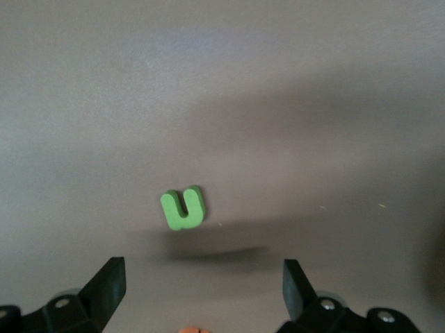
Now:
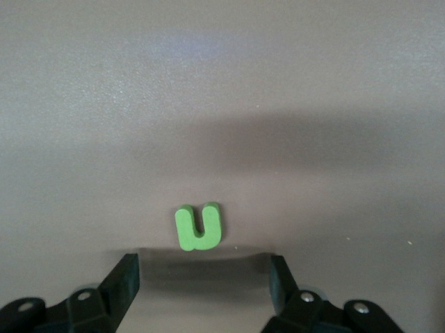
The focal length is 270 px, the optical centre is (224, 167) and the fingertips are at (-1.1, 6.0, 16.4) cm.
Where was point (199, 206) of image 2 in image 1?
[182, 190]
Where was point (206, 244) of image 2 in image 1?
[191, 223]
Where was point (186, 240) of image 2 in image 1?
[173, 221]
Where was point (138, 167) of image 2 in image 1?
[126, 161]
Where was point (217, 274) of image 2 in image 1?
[207, 249]
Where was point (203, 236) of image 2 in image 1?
[188, 216]
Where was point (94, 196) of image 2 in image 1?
[92, 190]
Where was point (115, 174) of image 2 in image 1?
[107, 169]
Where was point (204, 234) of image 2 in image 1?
[188, 215]
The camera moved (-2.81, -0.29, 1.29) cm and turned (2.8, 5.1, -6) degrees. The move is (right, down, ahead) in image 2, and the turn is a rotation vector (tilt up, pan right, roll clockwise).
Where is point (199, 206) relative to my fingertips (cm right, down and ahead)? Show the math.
In image 1: (182, 190)
Lens distortion: small
Without the rotation = (182, 190) rotated by (-2.8, -5.1, 6) degrees = (154, 198)
Disparity in x = 154 - 199 = -45 px
Pixels from centre = 154 - 224 = -70 px
Depth = (focal length * move right - pixels from centre * move ahead) / disparity = (270 * (-2.81) - (-70) * 1.29) / (-45) = (-758.7 - (-90.3)) / (-45) = -668.4 / (-45) = 14.9 cm
Right of the camera = (x - centre x) * depth / focal length = (199 - 224) * 14.9 / 270 = -1.4 cm
Down from the camera = (y - centre y) * depth / focal length = (206 - 167) * 14.9 / 270 = 2.2 cm
Offset = (right, down, depth) - fingertips = (-1.4, 2.2, 14.9) - (-1.1, 6.0, 16.4) = (-0.3, -3.8, -1.5) cm
If I closed now, would that point be between the fingertips? no
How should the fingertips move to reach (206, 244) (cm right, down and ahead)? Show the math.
In image 1: (191, 223)
Lens distortion: small
Without the rotation = (191, 223) rotated by (-2.8, -5.1, 6) degrees = (159, 233)
Disparity in x = 159 - 206 = -47 px
Pixels from centre = 159 - 224 = -65 px
Depth = (focal length * move right - pixels from centre * move ahead) / disparity = (270 * (-2.81) - (-65) * 1.29) / (-47) = (-758.7 - (-83.85)) / (-47) = -674.85 / (-47) = 14.4 cm
Right of the camera = (x - centre x) * depth / focal length = (206 - 224) * 14.4 / 270 = -1.0 cm
Down from the camera = (y - centre y) * depth / focal length = (244 - 167) * 14.4 / 270 = 4.1 cm
Offset = (right, down, depth) - fingertips = (-1.0, 4.1, 14.4) - (-1.1, 6.0, 16.4) = (0.1, -1.9, -2.0) cm
If I closed now, would that point be between the fingertips? no
